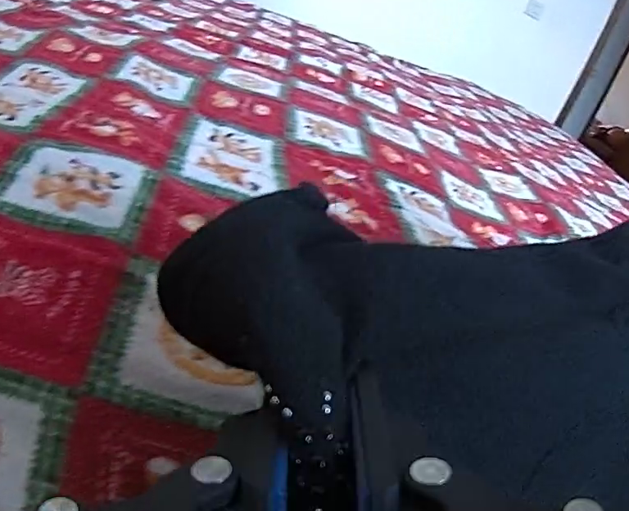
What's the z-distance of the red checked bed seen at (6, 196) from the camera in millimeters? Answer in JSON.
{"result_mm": 240}
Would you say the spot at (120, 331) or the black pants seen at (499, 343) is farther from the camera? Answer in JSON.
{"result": "spot at (120, 331)"}
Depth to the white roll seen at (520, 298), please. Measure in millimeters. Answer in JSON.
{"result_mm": null}
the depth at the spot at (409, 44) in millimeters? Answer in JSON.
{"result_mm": 2249}
